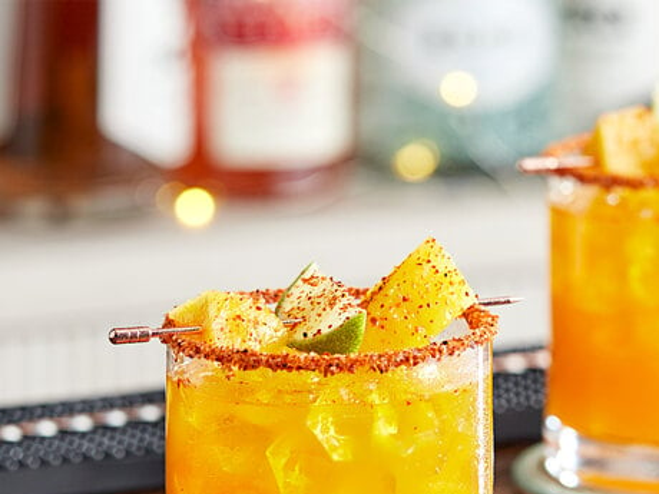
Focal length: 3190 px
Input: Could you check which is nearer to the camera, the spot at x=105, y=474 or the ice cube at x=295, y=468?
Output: ice cube at x=295, y=468
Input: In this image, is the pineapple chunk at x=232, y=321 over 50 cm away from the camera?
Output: yes
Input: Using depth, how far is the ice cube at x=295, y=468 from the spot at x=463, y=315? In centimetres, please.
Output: 7.0
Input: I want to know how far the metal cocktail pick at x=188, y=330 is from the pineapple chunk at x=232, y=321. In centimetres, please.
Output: 1.2
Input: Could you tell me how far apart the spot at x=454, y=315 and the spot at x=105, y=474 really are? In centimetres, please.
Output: 24.5
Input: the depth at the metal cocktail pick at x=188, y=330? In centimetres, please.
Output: 81.6
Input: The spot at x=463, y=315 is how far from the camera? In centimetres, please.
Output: 83.9
